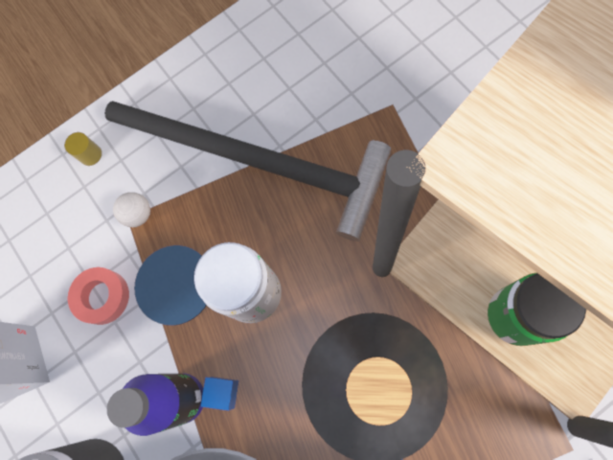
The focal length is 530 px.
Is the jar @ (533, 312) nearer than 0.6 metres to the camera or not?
yes
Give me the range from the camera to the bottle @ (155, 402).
0.443 metres
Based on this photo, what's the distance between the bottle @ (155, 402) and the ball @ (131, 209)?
0.223 metres
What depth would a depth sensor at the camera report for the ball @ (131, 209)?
0.575 metres
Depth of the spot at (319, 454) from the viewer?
0.530 metres
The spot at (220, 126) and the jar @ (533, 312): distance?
0.400 metres
